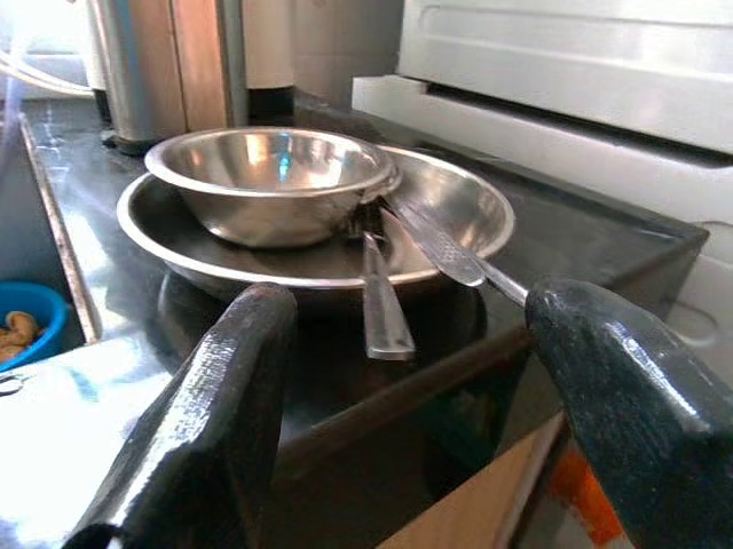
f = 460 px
Find the depth of the wide steel pan. (in meters) Just the number. Answer: 0.245
Tell me how wide the steel bowl is. (in meters) Just the number. Answer: 0.107
I'm wondering how far the steel bowl is from the wide steel pan. (in meters) Just the number. Answer: 0.106
